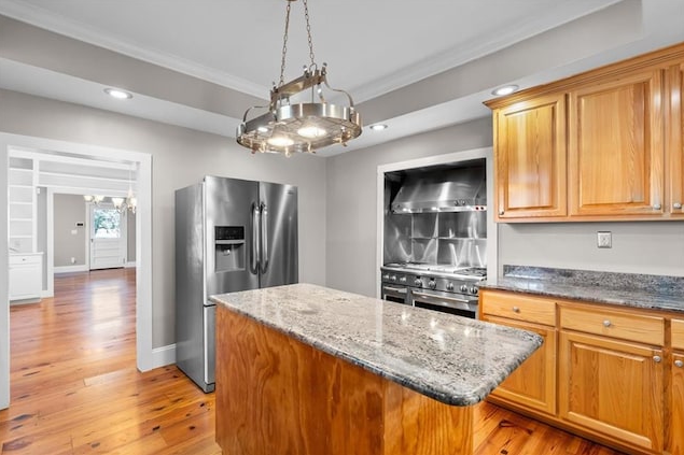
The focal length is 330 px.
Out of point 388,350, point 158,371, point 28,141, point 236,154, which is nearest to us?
point 388,350

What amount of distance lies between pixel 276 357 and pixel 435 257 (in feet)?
8.78

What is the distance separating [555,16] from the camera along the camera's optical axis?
209cm

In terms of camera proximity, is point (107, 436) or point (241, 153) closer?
point (107, 436)

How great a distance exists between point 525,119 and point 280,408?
2.55 metres

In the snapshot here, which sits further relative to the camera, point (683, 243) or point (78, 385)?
point (78, 385)

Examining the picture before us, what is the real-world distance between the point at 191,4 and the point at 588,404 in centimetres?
346

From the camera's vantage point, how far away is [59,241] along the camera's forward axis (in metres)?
9.69

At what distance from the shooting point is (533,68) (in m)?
2.21

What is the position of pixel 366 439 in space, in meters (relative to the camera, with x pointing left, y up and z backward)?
(-0.08, -0.69, -1.07)

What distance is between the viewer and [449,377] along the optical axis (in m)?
0.92

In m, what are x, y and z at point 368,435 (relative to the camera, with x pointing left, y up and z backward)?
(-0.09, -0.67, -1.07)

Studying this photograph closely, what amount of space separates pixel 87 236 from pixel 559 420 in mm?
12283

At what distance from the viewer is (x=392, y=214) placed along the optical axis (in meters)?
4.01

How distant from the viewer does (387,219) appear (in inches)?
156

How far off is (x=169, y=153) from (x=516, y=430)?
3.77 m

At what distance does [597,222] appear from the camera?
7.81 feet

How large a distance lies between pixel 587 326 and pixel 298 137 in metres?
2.06

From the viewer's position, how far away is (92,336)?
4.13 m

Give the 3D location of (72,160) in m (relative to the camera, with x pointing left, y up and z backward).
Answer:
(5.71, 1.42, -7.02)

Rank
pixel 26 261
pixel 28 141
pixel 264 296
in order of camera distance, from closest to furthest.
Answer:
pixel 264 296, pixel 28 141, pixel 26 261

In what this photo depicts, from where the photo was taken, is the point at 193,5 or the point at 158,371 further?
the point at 158,371

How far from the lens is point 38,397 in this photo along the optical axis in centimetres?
266
